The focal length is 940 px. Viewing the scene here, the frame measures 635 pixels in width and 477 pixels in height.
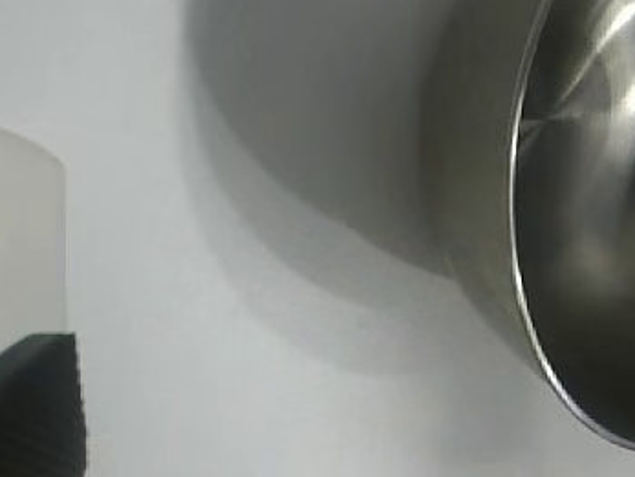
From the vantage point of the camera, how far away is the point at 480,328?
1.400 ft

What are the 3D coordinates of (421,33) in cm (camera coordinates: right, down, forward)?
(4.1, -8.2, 37.1)

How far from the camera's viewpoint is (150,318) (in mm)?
336

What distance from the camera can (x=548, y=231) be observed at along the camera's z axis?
40.1 centimetres

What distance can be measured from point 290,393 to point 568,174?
0.151 metres

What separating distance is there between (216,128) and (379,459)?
0.164 m

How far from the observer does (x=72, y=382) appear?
12.1 centimetres

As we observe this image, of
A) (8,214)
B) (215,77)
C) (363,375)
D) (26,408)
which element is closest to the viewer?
(26,408)

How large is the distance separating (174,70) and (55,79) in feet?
0.130

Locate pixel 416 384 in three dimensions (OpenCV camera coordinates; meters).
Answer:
(0.043, 0.063, 0.411)

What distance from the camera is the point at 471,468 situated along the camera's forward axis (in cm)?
44.1

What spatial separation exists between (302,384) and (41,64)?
0.521 feet

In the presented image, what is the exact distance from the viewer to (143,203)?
325mm

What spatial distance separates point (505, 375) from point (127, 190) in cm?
21.0

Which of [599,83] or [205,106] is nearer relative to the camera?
[205,106]

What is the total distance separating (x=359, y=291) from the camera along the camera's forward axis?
38.3cm

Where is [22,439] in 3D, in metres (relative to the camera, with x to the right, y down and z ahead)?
(-0.032, 0.022, 0.108)

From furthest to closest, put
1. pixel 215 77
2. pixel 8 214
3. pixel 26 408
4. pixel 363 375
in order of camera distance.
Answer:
1. pixel 363 375
2. pixel 215 77
3. pixel 8 214
4. pixel 26 408

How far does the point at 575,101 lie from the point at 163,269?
0.621 ft

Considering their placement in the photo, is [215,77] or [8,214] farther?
[215,77]

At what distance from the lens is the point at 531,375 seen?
0.454 meters

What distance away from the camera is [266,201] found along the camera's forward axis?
350 millimetres

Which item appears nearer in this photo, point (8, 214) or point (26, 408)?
point (26, 408)
